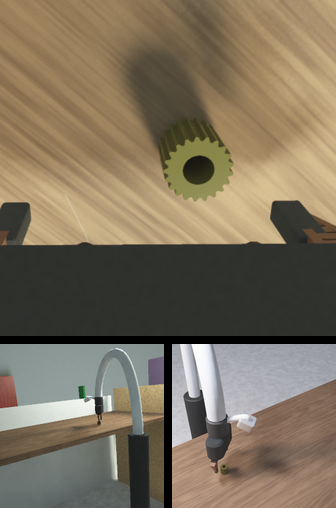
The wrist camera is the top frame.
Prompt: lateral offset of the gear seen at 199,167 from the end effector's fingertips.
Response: Should be 1.8 cm to the right.

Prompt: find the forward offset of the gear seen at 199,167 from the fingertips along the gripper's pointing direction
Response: I'd say 1.9 cm.

